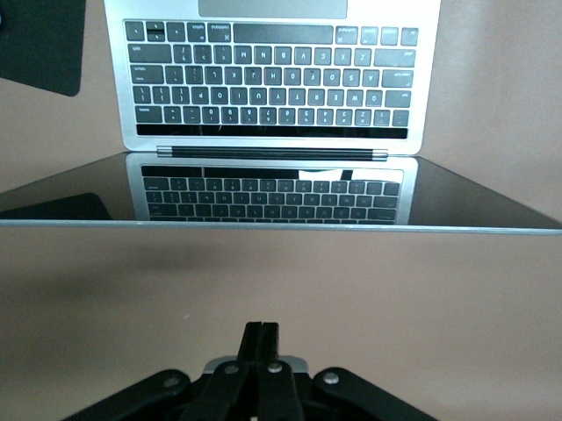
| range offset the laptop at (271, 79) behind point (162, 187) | 8.0 cm |
